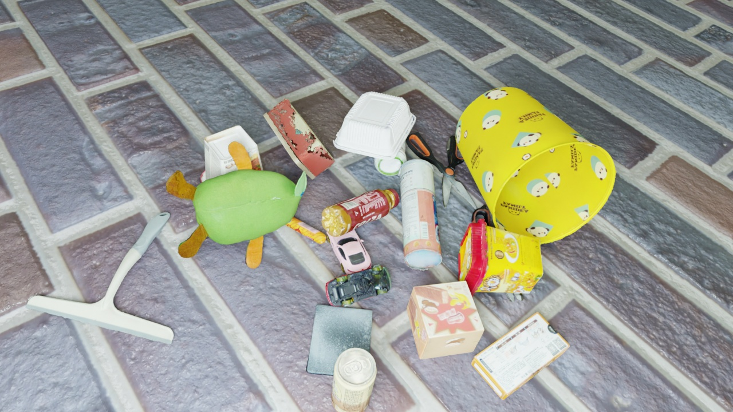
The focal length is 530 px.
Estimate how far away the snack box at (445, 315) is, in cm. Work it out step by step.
Endpoints: (410, 324), (479, 314)
Physical span ≈ 11.3 cm
Apparent span = √((479 - 410)² + (324 - 314)²) = 70 px
Depth = focal length · physical span / apparent span = 530 · 11.3 / 70 = 85.6 cm
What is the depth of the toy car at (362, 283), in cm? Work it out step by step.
Endpoints: (326, 297), (389, 275)
Physical span ≈ 11.3 cm
Apparent span = √((389 - 326)² + (297 - 275)²) = 67 px
Depth = focal length · physical span / apparent span = 530 · 11.3 / 67 = 89.4 cm
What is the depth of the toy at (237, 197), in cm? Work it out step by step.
Endpoints: (166, 188), (305, 188)
Physical span ≈ 24.5 cm
Apparent span = 305 - 166 = 139 px
Depth = focal length · physical span / apparent span = 530 · 24.5 / 139 = 93.4 cm
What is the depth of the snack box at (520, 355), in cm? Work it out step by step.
Endpoints: (485, 381), (552, 328)
Physical span ≈ 14.0 cm
Apparent span = √((552 - 485)² + (381 - 328)²) = 85 px
Depth = focal length · physical span / apparent span = 530 · 14.0 / 85 = 87.3 cm
